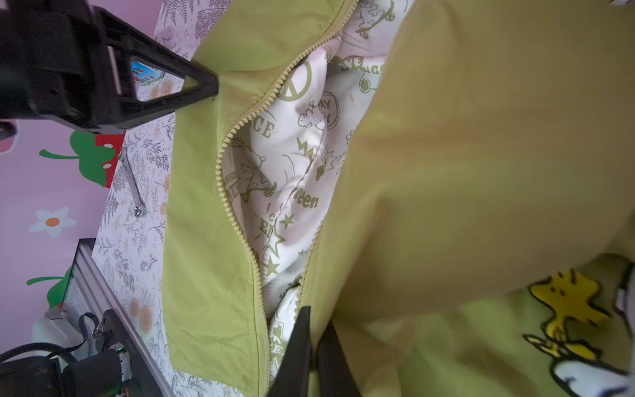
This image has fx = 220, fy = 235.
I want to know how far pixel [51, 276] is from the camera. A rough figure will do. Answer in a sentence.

Seen from the camera, pixel [51, 276] lies at a depth of 0.49 metres.

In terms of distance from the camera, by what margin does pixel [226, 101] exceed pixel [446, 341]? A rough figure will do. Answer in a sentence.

Pixel [226, 101] is more remote from the camera than pixel [446, 341] by 0.04 metres.

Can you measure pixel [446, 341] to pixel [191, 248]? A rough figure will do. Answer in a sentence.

The Euclidean distance from pixel [446, 341] to pixel [191, 248] measures 0.21 metres.

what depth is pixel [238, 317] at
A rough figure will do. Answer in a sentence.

Measured from the camera, pixel [238, 317] is 0.19 metres away.

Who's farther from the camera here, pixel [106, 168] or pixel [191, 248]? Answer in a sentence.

Checking pixel [106, 168] against pixel [191, 248], the farther from the camera turns out to be pixel [106, 168].

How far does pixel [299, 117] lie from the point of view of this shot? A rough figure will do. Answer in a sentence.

Measured from the camera, pixel [299, 117] is 0.17 metres away.

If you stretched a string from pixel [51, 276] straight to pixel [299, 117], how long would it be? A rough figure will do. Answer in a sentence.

The real-world distance between pixel [51, 276] and pixel [299, 117] is approximately 0.68 metres.

